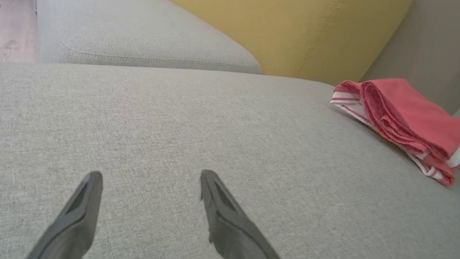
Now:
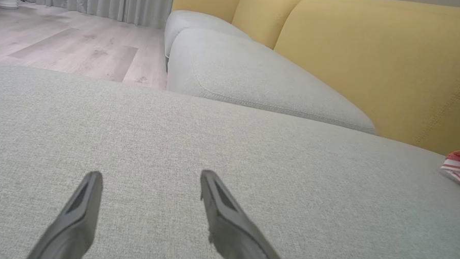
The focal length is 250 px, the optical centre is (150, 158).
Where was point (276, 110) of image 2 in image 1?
[159, 62]
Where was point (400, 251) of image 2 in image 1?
[321, 251]
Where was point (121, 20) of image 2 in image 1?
out of view
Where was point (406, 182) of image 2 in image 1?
[304, 134]
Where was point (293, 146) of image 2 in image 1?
[172, 119]
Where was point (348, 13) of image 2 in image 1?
out of view
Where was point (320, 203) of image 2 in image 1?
hidden
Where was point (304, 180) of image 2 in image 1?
[188, 175]
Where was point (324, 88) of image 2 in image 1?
[206, 28]
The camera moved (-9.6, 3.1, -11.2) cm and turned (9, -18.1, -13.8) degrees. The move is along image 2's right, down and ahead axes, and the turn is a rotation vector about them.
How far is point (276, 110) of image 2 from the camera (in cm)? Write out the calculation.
In image 1: (159, 62)
Lens distortion: small
Corrected for the turn = (159, 62) rotated by (-9, 18.1, 13.8) degrees = (258, 114)
Parallax in x = 258 - 276 = -18 px
Pixels from centre = 258 - 150 = 108 px
Depth = (focal length * move right - pixels from centre * move ahead) / parallax = (250 * (-9.6) - 108 * (-11.2)) / (-18) = (-2400 - (-1209.6)) / (-18) = -1190.4 / (-18) = 66.1 cm
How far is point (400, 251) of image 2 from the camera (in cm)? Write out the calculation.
In image 1: (321, 251)
Lens distortion: too large to triangulate
Estimated depth ≈ 22.5 cm
